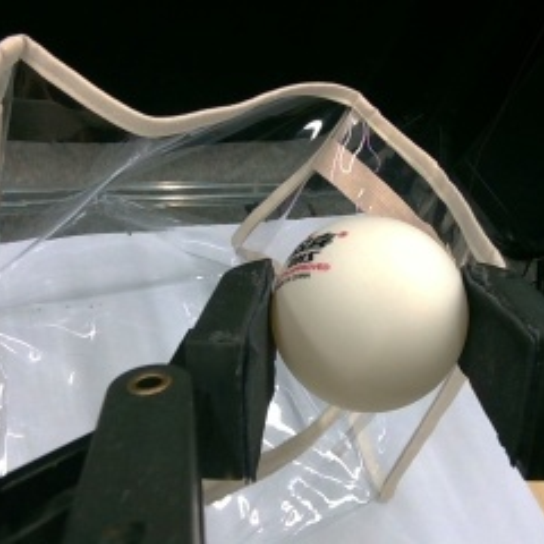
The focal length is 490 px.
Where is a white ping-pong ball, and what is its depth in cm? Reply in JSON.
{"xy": [370, 307], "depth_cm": 8.6}
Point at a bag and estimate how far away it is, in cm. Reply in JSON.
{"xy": [53, 289], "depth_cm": 36.2}
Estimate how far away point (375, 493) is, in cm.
34.6
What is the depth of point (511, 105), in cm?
139.0
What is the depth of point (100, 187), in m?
0.265
